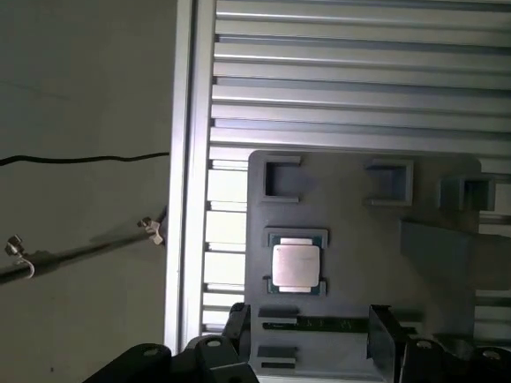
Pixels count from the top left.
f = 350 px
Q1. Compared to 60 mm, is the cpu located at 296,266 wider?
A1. no

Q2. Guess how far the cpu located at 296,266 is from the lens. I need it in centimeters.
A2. It's about 31.3 cm away.

